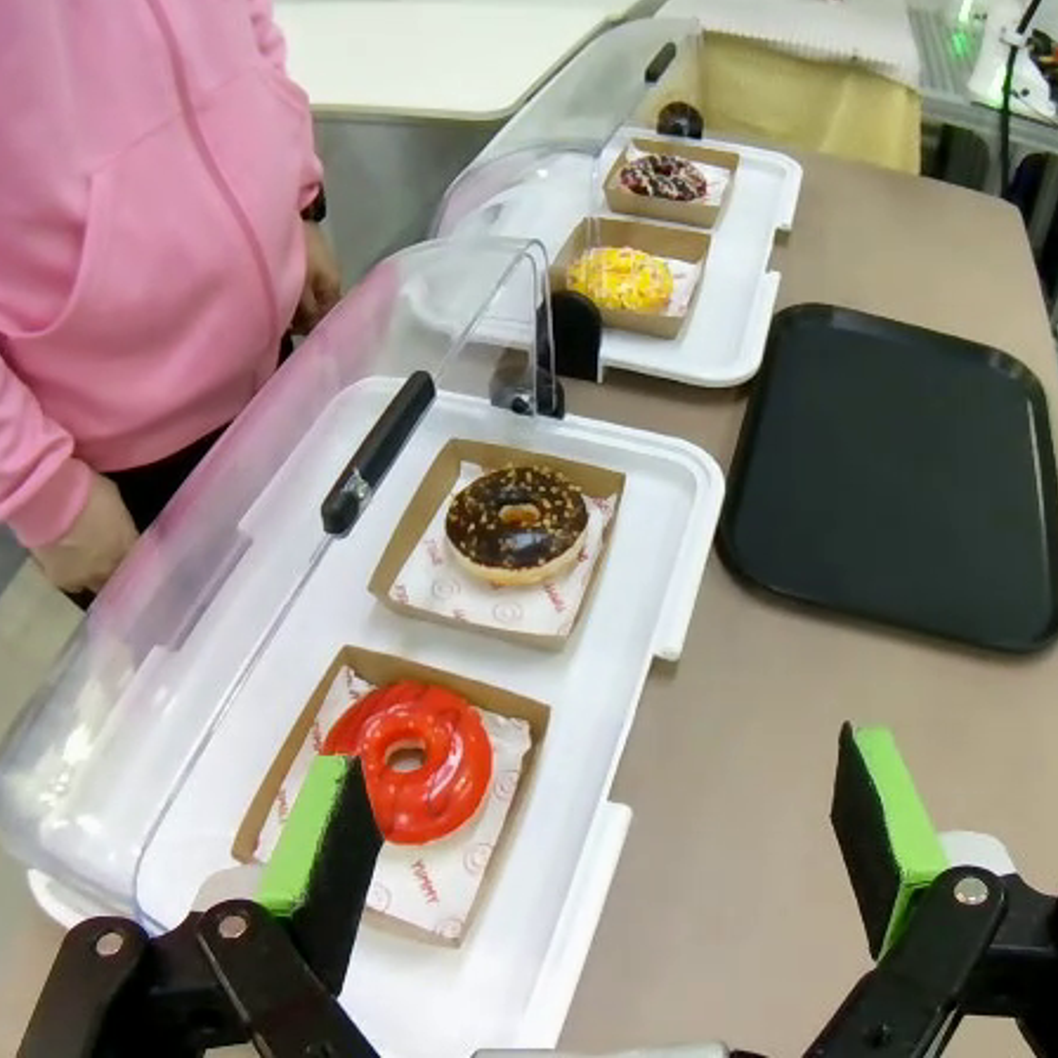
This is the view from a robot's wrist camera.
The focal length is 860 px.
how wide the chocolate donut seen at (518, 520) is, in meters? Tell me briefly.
Maybe 0.090 m.
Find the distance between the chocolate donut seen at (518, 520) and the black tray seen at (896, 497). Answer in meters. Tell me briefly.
They're about 0.286 m apart.
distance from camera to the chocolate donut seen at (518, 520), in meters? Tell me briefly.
Maybe 0.558 m.
